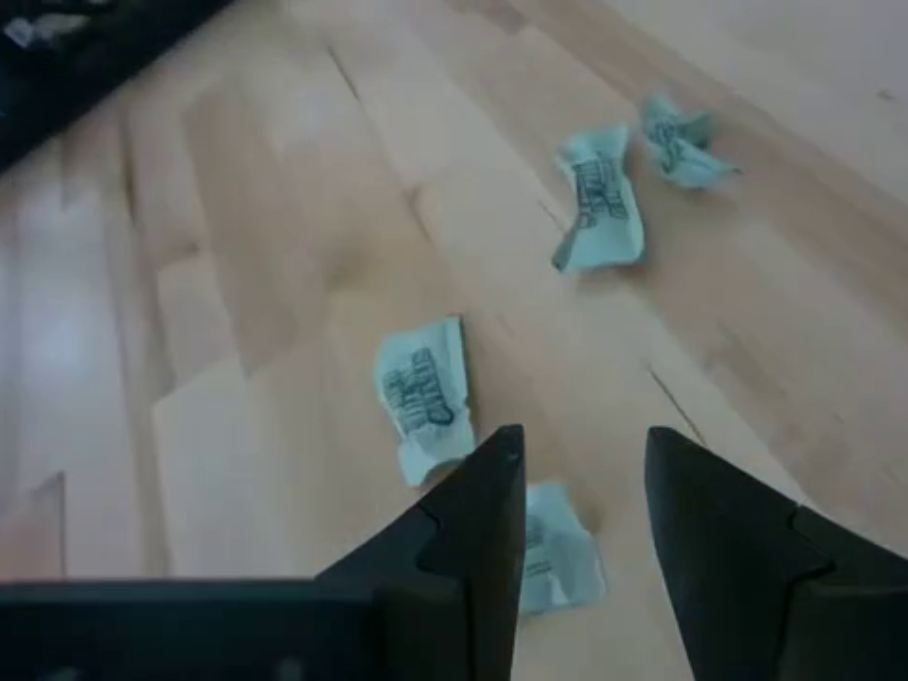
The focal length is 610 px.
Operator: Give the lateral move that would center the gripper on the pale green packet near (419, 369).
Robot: 4.6 cm left
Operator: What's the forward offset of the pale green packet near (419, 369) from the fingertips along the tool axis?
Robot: about 8.4 cm
